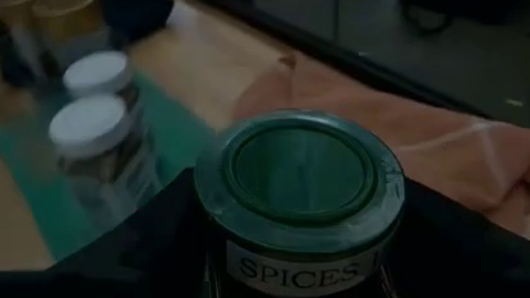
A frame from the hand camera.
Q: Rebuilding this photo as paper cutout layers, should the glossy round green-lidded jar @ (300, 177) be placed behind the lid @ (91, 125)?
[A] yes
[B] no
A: [B]
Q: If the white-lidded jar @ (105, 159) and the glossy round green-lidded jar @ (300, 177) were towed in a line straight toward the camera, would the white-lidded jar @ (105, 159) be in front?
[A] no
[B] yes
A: [A]
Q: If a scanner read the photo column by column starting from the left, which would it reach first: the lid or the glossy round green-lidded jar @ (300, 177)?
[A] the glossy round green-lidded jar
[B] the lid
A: [B]
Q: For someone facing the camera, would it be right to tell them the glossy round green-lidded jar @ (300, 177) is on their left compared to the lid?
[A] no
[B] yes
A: [B]
